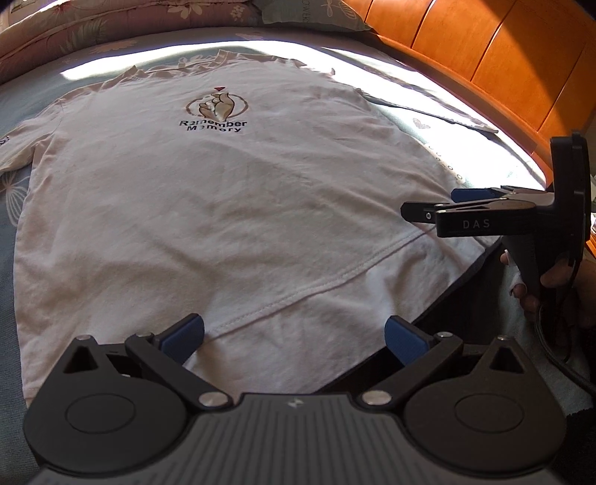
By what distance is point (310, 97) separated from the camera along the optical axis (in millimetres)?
357

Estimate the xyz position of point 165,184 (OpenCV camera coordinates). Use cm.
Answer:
(-10.5, -5.5, 20.4)

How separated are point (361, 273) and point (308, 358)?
74 millimetres

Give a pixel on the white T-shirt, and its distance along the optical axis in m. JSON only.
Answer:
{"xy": [209, 209], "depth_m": 0.197}

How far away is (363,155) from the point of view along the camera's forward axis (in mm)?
286

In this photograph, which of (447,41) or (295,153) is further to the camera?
(447,41)

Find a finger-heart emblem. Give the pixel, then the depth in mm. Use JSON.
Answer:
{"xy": [217, 105], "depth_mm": 299}

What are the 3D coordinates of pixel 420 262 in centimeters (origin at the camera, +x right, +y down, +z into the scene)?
(10.4, 0.8, 21.3)

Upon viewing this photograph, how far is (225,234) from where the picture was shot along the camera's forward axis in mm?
188

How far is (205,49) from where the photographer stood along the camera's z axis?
1.483ft

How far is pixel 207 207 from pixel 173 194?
0.106ft

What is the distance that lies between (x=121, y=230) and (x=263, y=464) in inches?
7.27

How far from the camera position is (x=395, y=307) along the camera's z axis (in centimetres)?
18.3

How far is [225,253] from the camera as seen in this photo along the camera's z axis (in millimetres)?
179

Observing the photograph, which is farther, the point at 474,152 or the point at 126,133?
the point at 474,152

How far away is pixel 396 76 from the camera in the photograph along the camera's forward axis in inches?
23.17

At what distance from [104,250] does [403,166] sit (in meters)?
0.30

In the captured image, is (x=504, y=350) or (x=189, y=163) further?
(x=189, y=163)

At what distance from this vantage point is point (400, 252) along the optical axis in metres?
0.21
